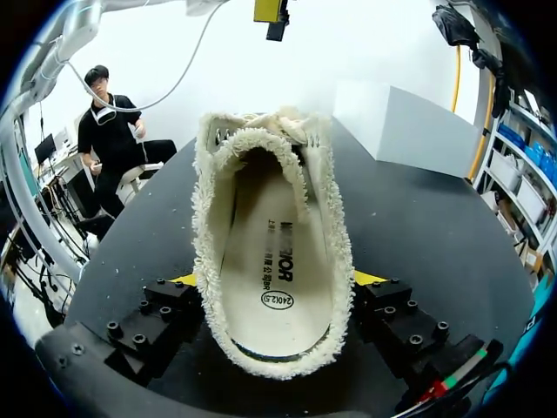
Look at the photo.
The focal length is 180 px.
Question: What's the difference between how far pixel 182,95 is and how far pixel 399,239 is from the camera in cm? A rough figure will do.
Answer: About 98 centimetres

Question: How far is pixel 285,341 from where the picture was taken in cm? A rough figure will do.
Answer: About 7 centimetres

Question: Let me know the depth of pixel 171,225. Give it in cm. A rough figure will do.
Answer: About 16 centimetres

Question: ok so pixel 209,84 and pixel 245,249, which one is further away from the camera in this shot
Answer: Pixel 209,84

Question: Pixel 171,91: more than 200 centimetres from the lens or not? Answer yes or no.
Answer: No

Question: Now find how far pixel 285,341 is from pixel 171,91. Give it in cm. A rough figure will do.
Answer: About 171 centimetres

